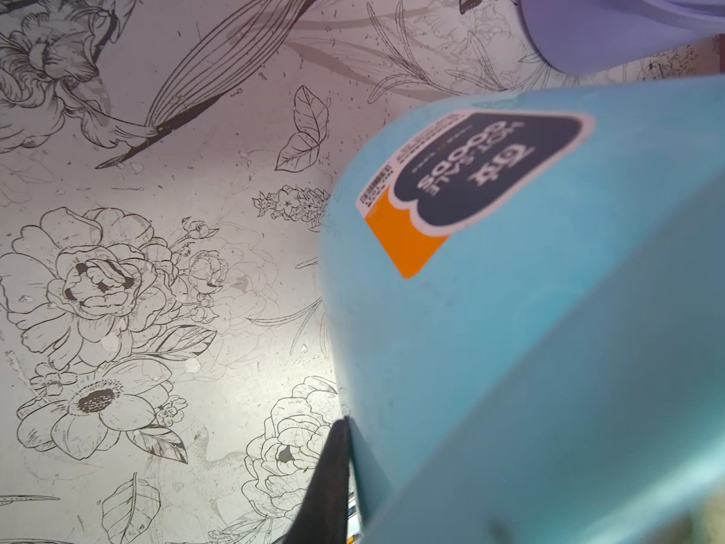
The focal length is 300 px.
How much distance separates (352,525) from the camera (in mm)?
61

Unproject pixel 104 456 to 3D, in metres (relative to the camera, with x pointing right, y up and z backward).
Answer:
(-0.198, -0.133, -0.239)

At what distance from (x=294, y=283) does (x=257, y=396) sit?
98mm

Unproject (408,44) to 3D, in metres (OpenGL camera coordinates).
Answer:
(0.040, 0.187, -0.264)

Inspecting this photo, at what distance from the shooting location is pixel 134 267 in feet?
0.744

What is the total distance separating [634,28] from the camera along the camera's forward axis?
22.6 centimetres

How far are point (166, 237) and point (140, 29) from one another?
0.133 m

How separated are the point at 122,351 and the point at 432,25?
0.360 metres

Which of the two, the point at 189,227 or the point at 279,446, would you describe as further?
the point at 279,446

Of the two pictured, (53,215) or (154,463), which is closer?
(53,215)

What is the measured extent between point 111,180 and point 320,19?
0.634ft

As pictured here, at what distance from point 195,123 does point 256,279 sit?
11.8 centimetres

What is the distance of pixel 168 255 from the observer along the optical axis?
23.2 cm

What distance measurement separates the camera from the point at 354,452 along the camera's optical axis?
85mm

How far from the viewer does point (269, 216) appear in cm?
25.0

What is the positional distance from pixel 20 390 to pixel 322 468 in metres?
0.272

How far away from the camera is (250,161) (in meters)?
0.240

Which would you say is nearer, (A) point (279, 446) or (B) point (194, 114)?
(B) point (194, 114)

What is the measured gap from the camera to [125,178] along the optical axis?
21.7 centimetres

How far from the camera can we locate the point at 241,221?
24.4cm

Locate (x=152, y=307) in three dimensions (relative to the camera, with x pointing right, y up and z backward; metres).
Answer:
(-0.159, -0.025, -0.234)

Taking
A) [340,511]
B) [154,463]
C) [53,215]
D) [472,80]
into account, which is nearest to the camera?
[340,511]

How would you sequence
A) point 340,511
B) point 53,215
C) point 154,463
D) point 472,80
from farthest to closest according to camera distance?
point 472,80 → point 154,463 → point 53,215 → point 340,511
